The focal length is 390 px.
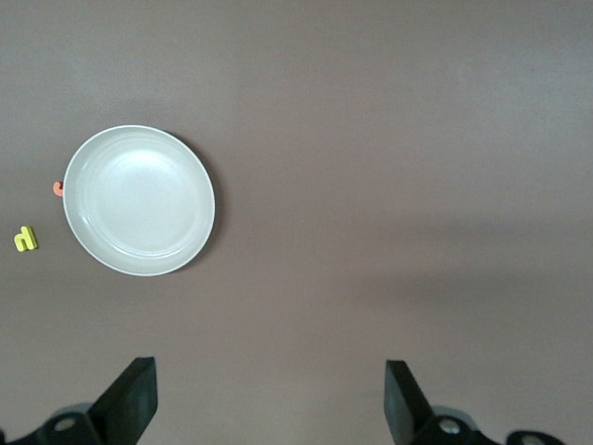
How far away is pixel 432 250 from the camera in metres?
0.536

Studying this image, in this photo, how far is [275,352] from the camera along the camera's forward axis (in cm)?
57.3

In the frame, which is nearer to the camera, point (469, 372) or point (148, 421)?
point (148, 421)

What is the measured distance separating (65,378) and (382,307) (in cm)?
49.2

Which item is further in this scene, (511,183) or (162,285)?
(162,285)

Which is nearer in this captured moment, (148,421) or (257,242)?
(148,421)

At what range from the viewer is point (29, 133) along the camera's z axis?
0.515 m

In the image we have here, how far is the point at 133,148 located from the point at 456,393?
1.906 feet

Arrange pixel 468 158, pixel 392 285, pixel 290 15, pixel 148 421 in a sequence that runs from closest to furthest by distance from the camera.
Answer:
1. pixel 148 421
2. pixel 290 15
3. pixel 468 158
4. pixel 392 285

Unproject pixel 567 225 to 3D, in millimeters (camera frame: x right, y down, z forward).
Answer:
(371, 4, 526)

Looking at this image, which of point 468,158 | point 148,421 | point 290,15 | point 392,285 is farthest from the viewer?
point 392,285

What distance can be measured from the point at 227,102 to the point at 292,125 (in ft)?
0.292

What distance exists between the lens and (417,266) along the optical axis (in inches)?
21.33

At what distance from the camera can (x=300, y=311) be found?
1.835 feet

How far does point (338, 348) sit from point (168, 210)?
0.312m

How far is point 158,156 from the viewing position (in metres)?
0.514

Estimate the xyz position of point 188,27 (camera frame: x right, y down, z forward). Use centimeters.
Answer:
(-13.4, -24.2, 48.5)

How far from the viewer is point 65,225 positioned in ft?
1.775

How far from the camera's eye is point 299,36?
484 mm

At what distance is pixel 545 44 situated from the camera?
1.574 ft

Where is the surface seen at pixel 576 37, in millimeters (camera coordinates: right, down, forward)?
(346, -228, 477)

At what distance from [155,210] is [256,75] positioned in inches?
8.79

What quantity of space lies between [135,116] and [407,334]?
1.577 feet
